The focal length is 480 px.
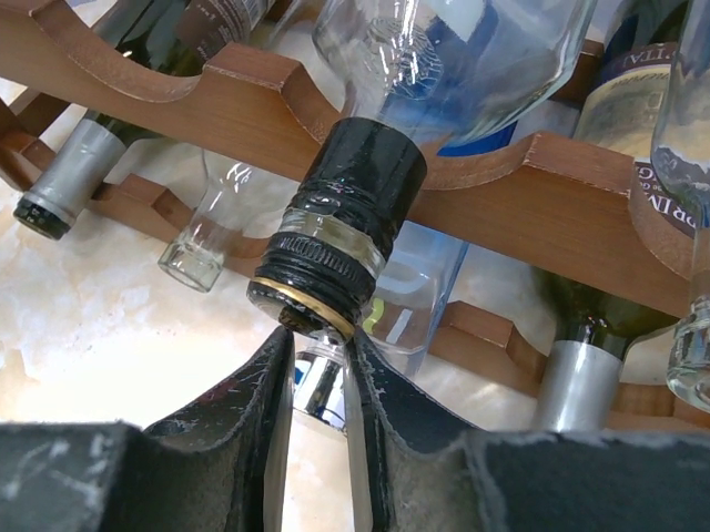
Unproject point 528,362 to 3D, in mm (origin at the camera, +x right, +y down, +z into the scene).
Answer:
(80, 45, 224)

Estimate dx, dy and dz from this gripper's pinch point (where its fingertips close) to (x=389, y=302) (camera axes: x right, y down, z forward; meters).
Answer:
(0.023, -0.009, 0.024)

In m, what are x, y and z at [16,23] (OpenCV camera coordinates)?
(-0.116, -0.083, 0.157)

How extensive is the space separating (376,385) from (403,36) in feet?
0.295

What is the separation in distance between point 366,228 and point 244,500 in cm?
6.4

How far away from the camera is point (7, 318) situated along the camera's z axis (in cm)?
26.7

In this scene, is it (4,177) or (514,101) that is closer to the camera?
(514,101)

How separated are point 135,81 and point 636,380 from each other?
10.49 inches

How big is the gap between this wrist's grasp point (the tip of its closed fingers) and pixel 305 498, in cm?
11.6

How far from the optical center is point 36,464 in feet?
0.102

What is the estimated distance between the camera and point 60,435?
0.033 metres

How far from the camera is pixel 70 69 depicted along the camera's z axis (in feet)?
0.548

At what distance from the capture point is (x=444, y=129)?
135 mm

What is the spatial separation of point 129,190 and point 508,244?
0.207 meters

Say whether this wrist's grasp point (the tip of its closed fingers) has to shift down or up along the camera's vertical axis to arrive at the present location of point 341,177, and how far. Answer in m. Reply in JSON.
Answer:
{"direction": "up", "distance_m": 0.043}

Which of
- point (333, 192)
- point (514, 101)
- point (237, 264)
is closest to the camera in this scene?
point (333, 192)

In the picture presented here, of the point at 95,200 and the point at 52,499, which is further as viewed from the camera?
the point at 95,200

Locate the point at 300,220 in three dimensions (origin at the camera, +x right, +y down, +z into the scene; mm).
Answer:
(-13, -11, 113)

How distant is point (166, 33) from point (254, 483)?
0.934 ft

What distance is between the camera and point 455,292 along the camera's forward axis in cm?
27.0

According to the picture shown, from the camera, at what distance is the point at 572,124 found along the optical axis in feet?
1.068

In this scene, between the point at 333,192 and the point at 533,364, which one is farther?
the point at 533,364

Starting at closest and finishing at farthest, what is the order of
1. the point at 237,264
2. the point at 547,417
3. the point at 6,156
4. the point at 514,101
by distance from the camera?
the point at 514,101
the point at 547,417
the point at 237,264
the point at 6,156

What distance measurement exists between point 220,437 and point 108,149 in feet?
0.848

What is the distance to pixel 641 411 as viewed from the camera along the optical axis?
0.708 ft

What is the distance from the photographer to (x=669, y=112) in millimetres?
143

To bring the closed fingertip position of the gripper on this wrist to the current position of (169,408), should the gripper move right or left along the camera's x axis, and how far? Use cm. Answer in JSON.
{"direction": "left", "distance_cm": 8.5}
